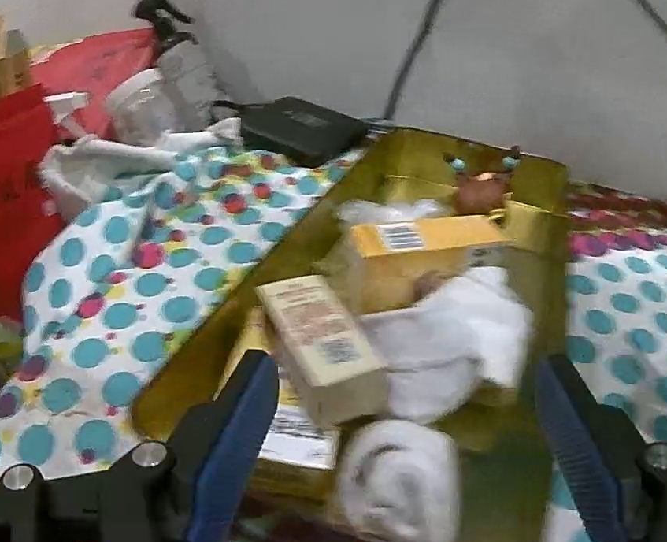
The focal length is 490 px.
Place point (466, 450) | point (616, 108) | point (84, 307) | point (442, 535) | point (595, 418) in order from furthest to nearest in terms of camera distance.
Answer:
1. point (616, 108)
2. point (84, 307)
3. point (466, 450)
4. point (442, 535)
5. point (595, 418)

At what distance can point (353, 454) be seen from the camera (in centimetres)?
17.5

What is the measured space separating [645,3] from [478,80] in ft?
0.634

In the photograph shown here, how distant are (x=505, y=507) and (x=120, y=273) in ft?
0.903

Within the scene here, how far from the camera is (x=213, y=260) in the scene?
334 mm

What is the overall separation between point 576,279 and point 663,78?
0.807 feet

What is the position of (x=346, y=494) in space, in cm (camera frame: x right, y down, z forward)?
(0.2, 8.3, 16.6)

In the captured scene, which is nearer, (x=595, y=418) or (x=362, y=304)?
(x=595, y=418)

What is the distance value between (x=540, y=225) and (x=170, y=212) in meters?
0.312

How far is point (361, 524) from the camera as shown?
153 mm

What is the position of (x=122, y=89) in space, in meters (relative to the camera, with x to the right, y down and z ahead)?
(-0.216, -0.172, 0.425)

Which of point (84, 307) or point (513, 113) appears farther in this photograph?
point (513, 113)

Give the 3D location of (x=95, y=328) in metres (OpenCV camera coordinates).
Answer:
(-0.148, 0.038, 0.273)

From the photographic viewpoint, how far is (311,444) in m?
0.180

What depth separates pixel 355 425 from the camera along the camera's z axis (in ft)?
0.622

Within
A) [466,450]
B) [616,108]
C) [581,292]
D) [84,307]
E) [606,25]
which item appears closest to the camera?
[466,450]

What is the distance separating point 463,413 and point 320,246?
14.4cm

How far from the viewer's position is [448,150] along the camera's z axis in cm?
39.7

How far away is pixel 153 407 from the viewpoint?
181mm

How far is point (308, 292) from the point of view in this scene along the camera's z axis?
20.8 centimetres

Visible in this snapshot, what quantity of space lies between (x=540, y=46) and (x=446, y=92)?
0.362ft

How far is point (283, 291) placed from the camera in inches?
8.19

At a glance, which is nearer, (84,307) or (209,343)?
(209,343)
